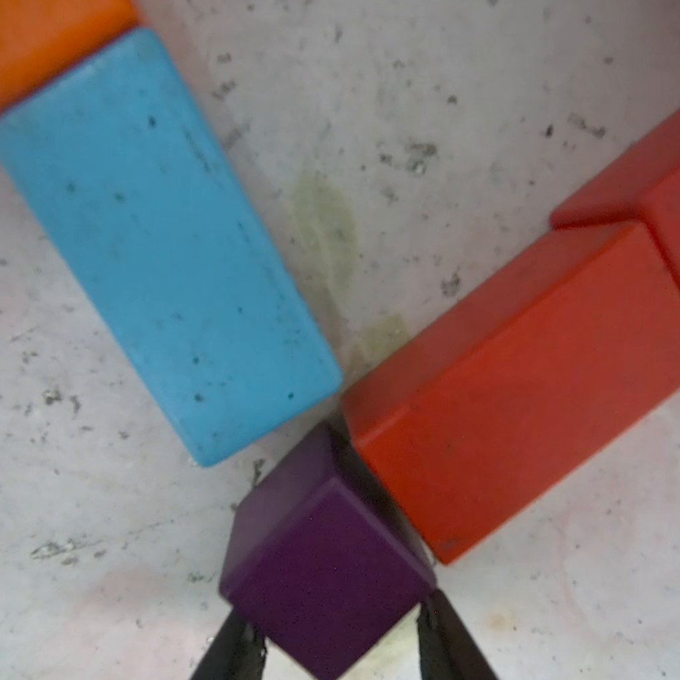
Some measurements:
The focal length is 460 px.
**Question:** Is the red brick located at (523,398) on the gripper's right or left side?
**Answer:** right

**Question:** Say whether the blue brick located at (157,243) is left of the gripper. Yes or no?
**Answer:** yes

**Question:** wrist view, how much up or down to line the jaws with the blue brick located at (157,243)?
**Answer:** 7.2 centimetres up

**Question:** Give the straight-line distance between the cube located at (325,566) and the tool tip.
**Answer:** 2.2 centimetres

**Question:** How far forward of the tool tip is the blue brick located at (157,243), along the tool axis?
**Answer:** 0.6 centimetres

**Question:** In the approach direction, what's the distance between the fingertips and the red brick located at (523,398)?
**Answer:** 0.5 centimetres

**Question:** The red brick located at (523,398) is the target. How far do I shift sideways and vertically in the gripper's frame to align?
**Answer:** 3.2 centimetres right and 4.7 centimetres up

